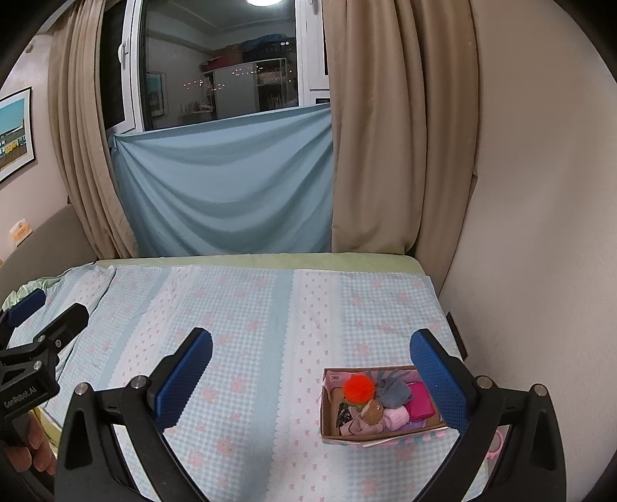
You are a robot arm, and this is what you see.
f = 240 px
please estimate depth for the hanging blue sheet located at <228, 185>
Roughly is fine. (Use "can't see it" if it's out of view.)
1.06 m
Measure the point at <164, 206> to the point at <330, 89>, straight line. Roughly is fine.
1.02 m
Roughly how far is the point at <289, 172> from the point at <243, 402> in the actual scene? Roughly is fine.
0.92 m
